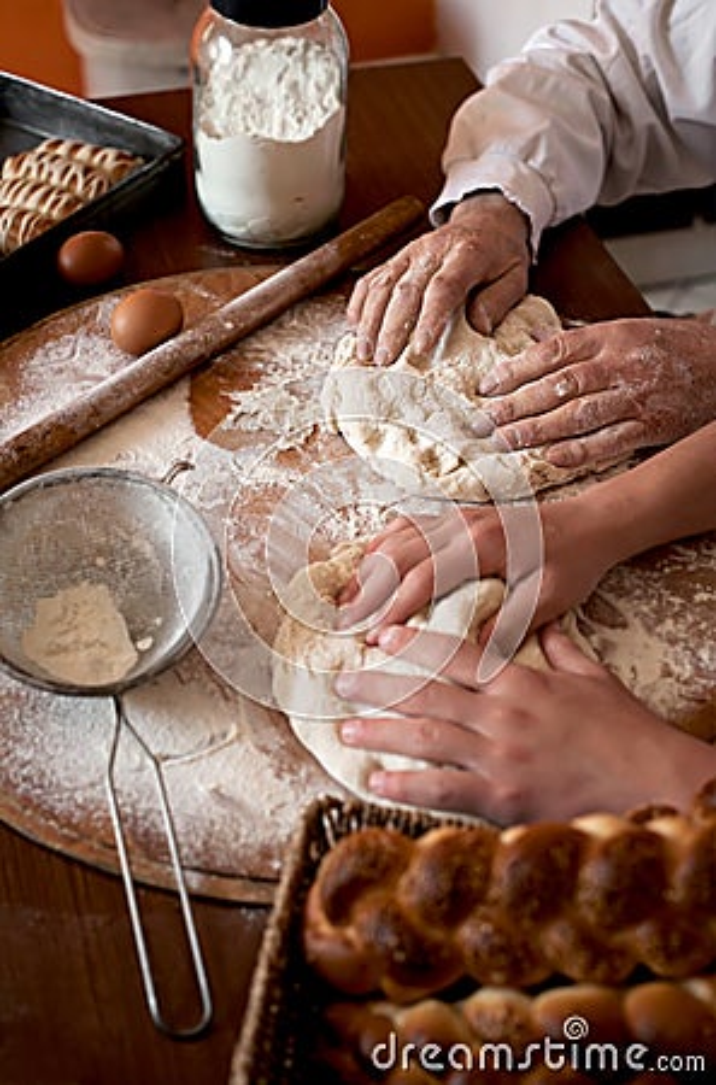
Question: Does the brown egg at (145, 319) measure wider than 0.024 m across? (Y/N)
Answer: Y

Question: How far back from the lens is the sieve handle at (133, 895), in m? No need to be exact. Leave out the unit.
Answer: 1.2

